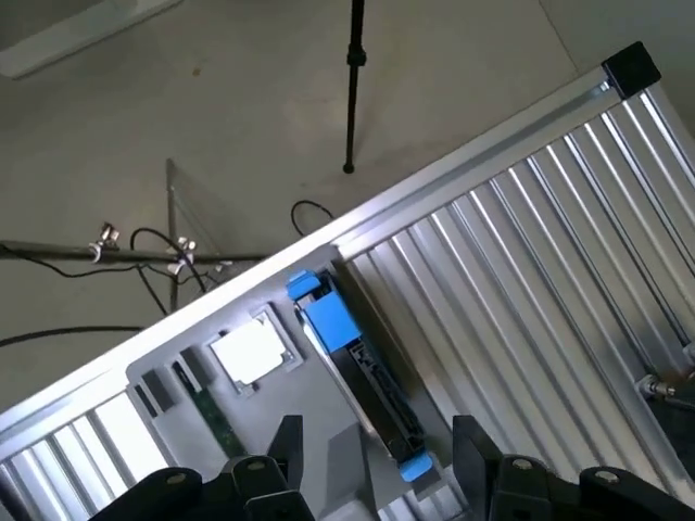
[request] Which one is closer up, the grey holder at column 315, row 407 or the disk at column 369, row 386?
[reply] the disk
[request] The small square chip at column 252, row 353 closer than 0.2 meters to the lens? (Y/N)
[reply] N
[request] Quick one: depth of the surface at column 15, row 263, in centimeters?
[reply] roughly 119 centimeters
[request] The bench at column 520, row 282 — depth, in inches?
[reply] roughly 15 inches
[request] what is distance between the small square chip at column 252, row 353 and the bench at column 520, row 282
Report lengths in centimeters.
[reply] roughly 24 centimeters
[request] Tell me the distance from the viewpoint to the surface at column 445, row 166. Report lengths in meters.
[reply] roughly 0.37 meters
